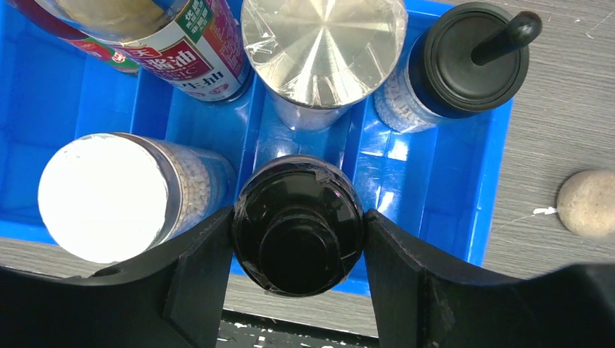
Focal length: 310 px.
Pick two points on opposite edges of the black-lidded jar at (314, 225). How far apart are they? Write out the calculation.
Physical size ≈ 5.3 cm
Edge pixels: (233, 225), (362, 225)
Size in pixels = 362 − 233 = 129 px
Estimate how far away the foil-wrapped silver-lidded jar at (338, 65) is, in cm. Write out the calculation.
Physical size ≈ 5.9 cm
Edge pixels: (252, 65), (394, 65)
Size in pixels = 394 − 252 = 142 px
Distance = focal length × physical size ÷ size in pixels = 310 × 5.9 ÷ 142 = 12.9 cm
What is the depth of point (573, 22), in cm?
28.9
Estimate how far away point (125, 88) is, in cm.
28.2
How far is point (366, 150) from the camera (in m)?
0.287
